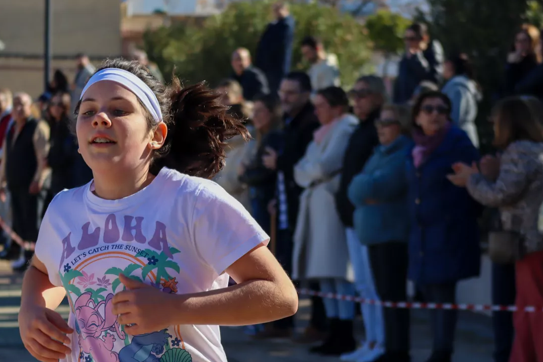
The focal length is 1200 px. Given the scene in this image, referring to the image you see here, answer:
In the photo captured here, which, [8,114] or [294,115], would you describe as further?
[8,114]

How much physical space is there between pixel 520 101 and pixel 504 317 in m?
1.53

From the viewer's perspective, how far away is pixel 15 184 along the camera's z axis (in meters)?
15.2

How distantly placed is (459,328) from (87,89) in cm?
830

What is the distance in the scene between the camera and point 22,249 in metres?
16.0

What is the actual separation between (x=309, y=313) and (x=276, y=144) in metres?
2.27

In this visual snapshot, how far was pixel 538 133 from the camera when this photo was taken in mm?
8018

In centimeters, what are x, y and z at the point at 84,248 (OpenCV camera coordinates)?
(-55, 20, 350)

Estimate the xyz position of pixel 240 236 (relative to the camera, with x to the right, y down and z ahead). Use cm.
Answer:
(-9, 16, 339)

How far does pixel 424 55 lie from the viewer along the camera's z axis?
1332cm

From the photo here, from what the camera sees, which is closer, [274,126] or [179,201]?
[179,201]

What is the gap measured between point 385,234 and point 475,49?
5.52 meters

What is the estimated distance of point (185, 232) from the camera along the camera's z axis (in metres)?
3.43

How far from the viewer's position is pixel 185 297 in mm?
3258

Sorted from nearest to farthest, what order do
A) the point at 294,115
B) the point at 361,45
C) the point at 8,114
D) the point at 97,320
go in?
the point at 97,320 < the point at 294,115 < the point at 8,114 < the point at 361,45

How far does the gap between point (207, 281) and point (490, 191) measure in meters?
4.74

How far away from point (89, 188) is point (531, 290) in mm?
4911

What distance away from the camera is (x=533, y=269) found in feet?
26.2

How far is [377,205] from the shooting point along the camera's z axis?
9.03m

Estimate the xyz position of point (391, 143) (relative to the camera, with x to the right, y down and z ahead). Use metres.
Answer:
(0.91, -0.29, 9.09)

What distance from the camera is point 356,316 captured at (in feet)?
39.1

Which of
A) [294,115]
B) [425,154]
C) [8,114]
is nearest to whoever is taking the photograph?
[425,154]

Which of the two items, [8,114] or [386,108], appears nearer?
[386,108]
